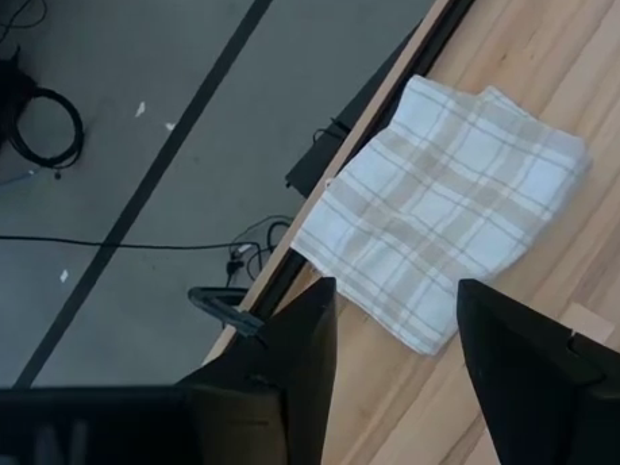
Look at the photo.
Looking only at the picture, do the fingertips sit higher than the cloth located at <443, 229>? no
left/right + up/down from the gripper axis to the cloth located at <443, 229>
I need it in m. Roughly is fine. 0.07 m right / 0.10 m down
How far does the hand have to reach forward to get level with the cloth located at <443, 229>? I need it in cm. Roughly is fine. ~31 cm
